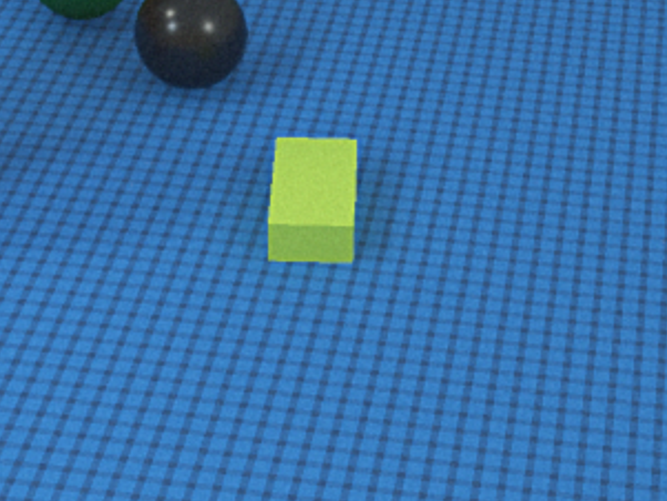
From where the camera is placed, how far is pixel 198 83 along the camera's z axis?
0.942 meters

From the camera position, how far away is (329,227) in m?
0.835

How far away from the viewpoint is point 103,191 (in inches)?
35.01

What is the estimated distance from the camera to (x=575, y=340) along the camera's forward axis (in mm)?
804

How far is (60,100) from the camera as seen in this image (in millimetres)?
953

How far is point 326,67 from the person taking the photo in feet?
3.223
